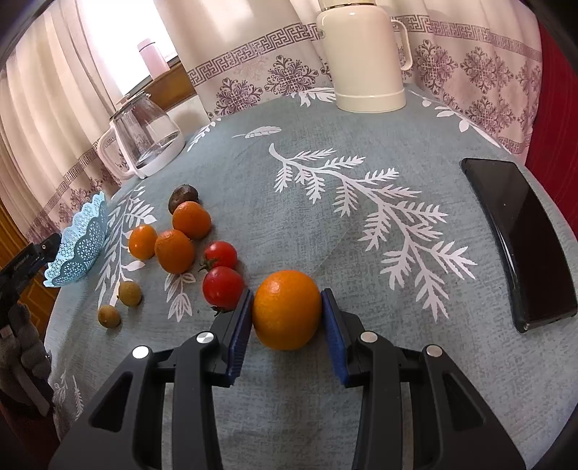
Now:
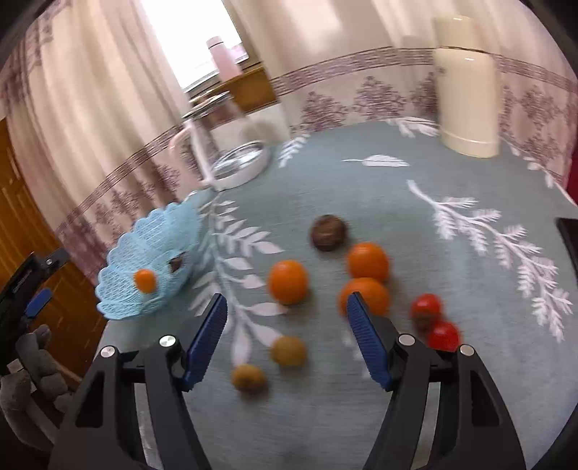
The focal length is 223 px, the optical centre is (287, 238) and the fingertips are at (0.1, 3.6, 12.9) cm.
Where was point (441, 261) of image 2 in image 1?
[263, 214]
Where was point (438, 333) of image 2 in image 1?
[206, 278]
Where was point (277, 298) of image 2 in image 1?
[136, 256]
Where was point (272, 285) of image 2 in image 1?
[131, 245]
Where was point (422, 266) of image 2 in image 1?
[243, 219]
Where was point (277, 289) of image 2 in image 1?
[133, 248]
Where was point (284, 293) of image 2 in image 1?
[138, 251]
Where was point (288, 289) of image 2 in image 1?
[140, 247]
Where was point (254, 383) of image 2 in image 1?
[107, 319]
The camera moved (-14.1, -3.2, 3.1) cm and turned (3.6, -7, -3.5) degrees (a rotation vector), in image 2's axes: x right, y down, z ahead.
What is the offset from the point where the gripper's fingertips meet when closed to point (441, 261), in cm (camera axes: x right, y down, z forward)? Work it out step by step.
Match in image 1: (263, 214)
Lens distortion: too large to triangulate
Depth by eye ≈ 17.1 cm
Right of the camera ≈ 14.4 cm
Down from the camera ≈ 2.2 cm
Offset = (right, down, depth) − fingertips = (14.4, 2.2, 17.1) − (0.1, 3.6, 12.9) = (14.3, -1.4, 4.2) cm
Would closing now pinch that exact spot? no
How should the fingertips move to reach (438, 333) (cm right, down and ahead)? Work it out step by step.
Match in image 1: (206, 278)
Lens distortion: too large to triangulate
Depth by eye ≈ 11.6 cm
Right of the camera ≈ 10.3 cm
Down from the camera ≈ 6.5 cm
Offset = (right, down, depth) − fingertips = (10.3, 6.5, 11.6) − (0.1, 3.6, 12.9) = (10.2, 2.9, -1.3) cm
Would closing now pinch that exact spot? no
